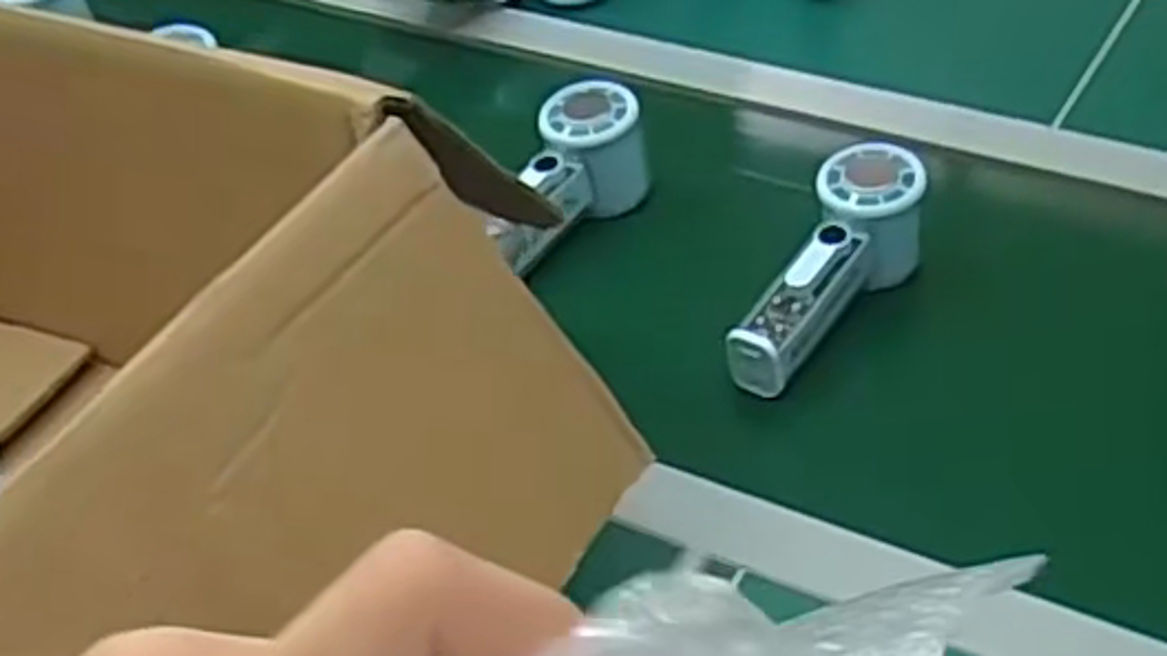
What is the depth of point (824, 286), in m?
0.640
